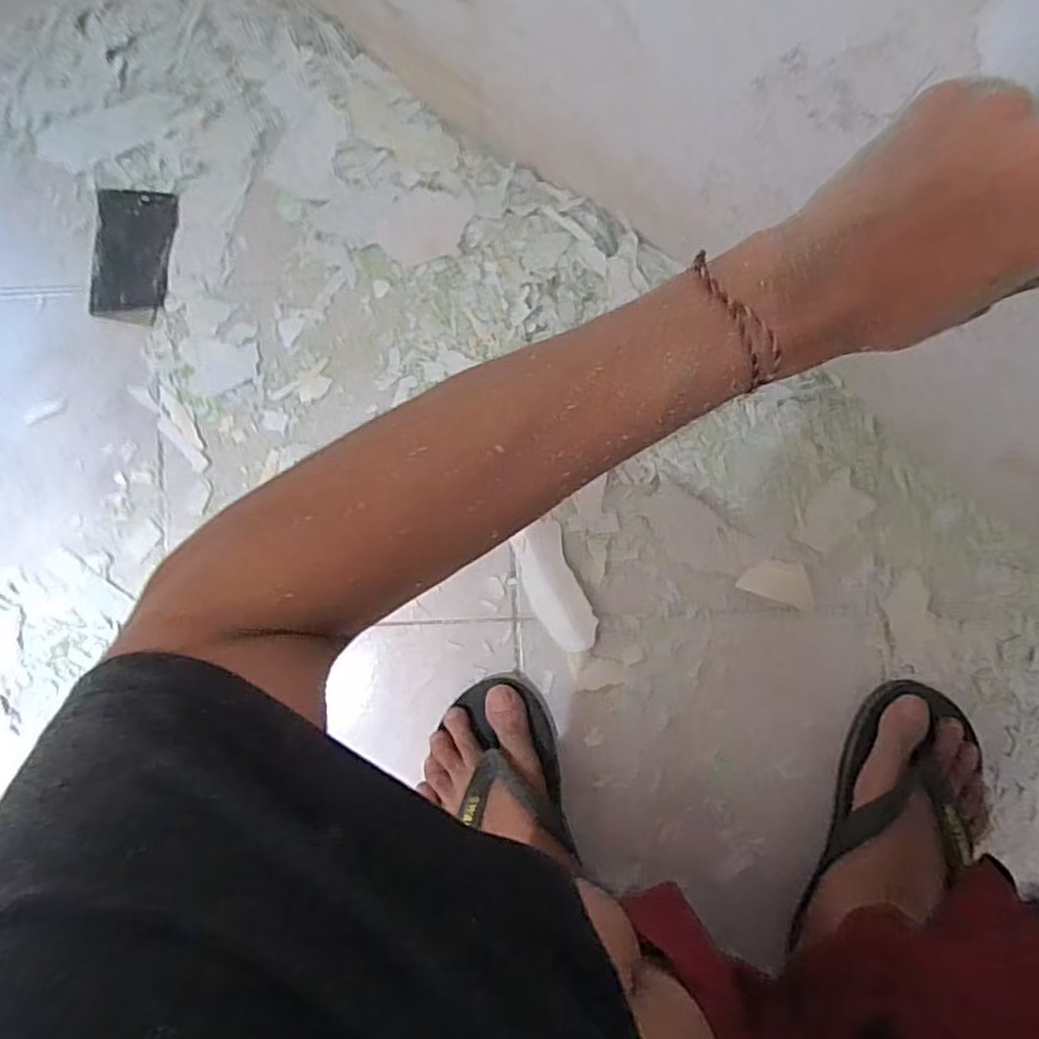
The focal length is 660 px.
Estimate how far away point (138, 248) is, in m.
0.571
